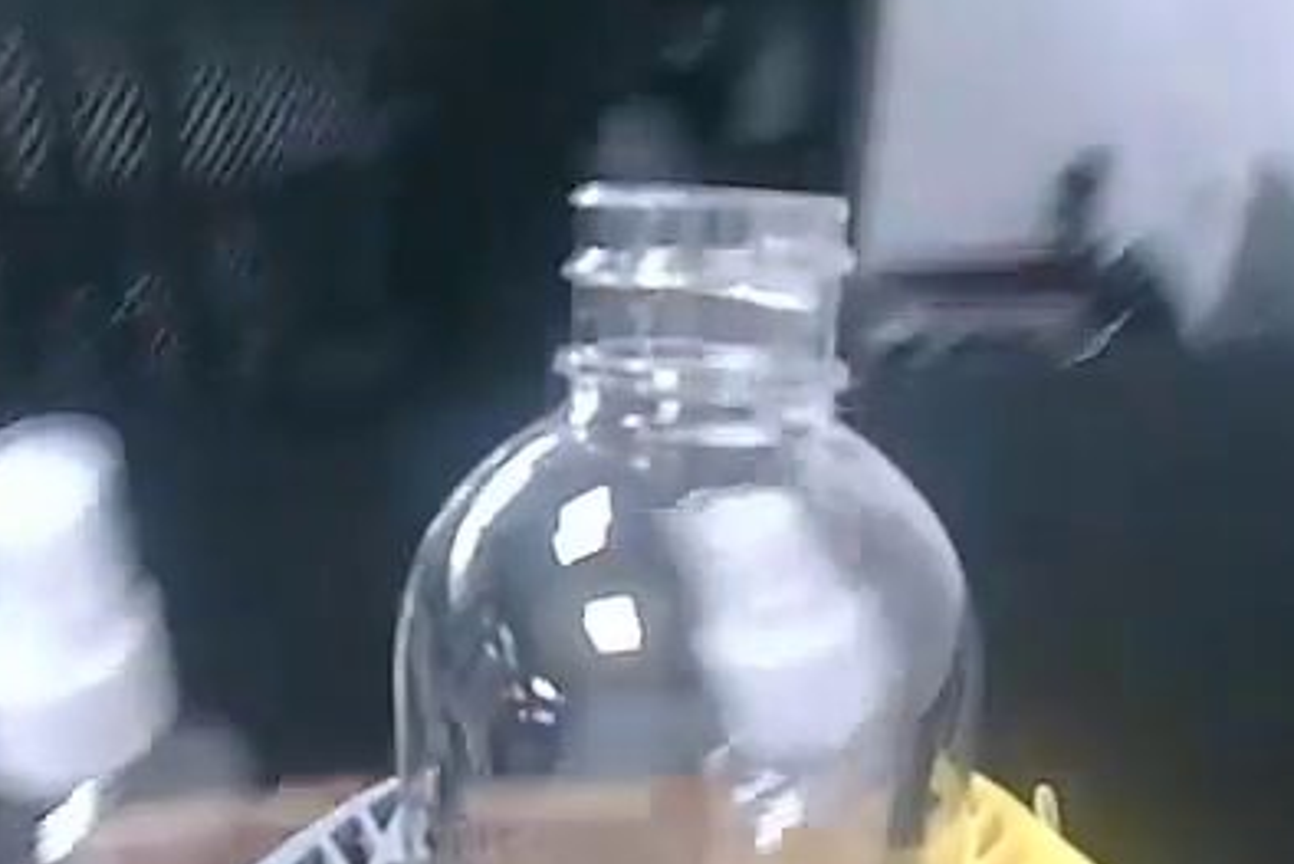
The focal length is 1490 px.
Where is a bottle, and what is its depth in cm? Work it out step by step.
Pixel: (684, 632)
Endpoints: (405, 795), (963, 795)
Span in the image = 963 − 405 = 558 px
Physical span ≈ 4.1 cm
Distance from the camera = focal length × physical span / span in the image = 1490 × 4.1 / 558 = 10.9 cm
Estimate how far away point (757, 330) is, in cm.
10.1
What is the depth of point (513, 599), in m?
0.11
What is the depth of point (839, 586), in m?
0.10
